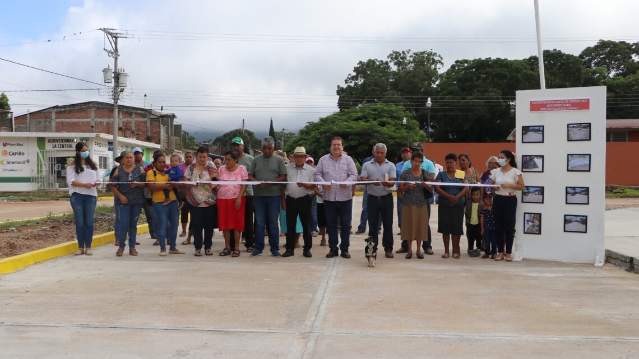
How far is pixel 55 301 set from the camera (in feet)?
19.4

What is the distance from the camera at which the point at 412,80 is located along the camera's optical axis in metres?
62.7

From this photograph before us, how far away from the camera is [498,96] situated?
51.7 m

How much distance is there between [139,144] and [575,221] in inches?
1426

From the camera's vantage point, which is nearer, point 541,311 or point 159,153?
point 541,311

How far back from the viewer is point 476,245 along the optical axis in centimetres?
984

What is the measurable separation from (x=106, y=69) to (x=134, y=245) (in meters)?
28.7

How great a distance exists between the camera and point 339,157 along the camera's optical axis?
29.4 ft

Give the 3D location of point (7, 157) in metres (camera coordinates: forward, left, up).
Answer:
(34.84, 19.86, 1.39)

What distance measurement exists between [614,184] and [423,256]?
31432mm

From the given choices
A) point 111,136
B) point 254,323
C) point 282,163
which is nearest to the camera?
point 254,323

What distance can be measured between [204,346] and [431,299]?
8.83 feet

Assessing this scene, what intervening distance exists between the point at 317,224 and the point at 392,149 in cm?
3458

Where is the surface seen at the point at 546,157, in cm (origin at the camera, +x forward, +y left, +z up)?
(847, -350, 34)

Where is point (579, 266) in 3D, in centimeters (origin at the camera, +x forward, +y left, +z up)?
(816, -387, -130)

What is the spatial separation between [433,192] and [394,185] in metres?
0.64

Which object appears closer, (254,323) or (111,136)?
(254,323)

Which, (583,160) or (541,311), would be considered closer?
(541,311)

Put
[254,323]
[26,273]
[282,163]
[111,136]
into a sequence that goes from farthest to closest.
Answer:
[111,136], [282,163], [26,273], [254,323]

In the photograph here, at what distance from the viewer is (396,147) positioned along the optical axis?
44906mm

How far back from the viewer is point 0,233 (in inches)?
422

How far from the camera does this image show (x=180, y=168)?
30.8 feet

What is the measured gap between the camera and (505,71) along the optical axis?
52250 mm
